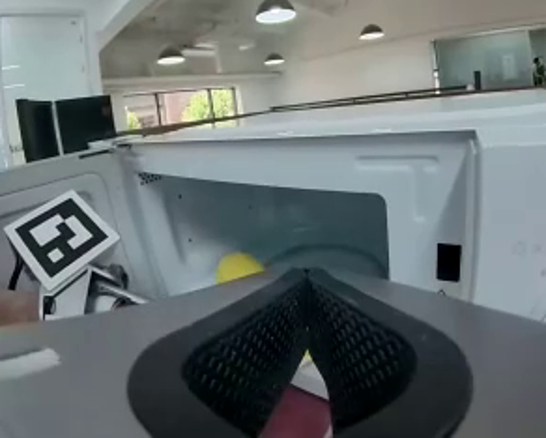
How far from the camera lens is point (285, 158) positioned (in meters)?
0.165

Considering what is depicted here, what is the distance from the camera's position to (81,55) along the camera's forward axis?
7.923ft

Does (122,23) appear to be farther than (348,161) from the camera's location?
Yes

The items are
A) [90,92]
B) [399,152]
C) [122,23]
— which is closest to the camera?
[399,152]

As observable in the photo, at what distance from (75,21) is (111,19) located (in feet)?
1.713

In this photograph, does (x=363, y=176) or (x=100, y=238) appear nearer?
(x=363, y=176)

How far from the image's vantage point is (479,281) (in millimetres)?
95

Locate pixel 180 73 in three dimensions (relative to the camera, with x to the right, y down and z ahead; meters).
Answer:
(-1.790, -2.546, 4.650)

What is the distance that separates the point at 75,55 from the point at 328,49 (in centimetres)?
422.0

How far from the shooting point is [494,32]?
10.330 feet

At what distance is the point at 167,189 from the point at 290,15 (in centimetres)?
314.0

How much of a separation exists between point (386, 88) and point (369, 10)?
1580 millimetres

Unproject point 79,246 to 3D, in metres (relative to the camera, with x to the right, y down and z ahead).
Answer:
(-0.137, 0.026, 0.193)

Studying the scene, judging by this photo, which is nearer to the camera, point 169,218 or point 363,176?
point 363,176

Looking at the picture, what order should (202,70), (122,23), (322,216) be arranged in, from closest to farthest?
(322,216) → (122,23) → (202,70)

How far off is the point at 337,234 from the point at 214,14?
16.999 ft

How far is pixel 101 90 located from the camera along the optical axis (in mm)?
2708

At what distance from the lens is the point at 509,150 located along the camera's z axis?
6.9 centimetres

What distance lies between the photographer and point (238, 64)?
4652 millimetres

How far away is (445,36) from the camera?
11.702 ft

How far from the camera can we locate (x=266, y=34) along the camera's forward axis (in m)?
4.528

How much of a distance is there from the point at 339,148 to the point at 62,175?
28.5 cm

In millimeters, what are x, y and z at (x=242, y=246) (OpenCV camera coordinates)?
(-50, 45, 480)
